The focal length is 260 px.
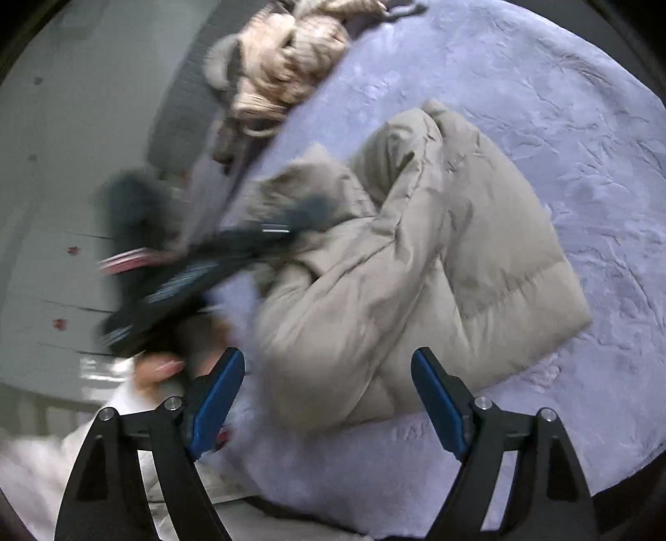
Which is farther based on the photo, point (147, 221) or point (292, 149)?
point (292, 149)

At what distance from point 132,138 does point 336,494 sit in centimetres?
224.4

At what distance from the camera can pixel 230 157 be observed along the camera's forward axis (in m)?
0.690

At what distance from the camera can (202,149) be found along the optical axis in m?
1.454

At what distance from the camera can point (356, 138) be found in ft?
1.225

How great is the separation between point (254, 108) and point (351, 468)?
0.757 meters

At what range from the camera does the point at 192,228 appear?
120.4 centimetres

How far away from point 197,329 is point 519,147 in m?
0.325

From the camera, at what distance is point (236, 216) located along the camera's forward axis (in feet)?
2.513

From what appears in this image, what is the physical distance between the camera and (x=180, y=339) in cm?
13.9

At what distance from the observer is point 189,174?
1.616 m

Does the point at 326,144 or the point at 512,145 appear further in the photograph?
the point at 326,144

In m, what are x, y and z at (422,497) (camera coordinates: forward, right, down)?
(0.183, 0.097, 0.217)

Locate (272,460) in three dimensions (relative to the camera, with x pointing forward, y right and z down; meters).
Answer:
(0.375, -0.097, 0.312)

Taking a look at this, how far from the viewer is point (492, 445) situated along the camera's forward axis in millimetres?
47

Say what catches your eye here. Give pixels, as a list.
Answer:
- lavender bed cover (583, 125)

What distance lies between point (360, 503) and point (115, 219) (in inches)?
14.54

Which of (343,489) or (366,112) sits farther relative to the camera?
(366,112)
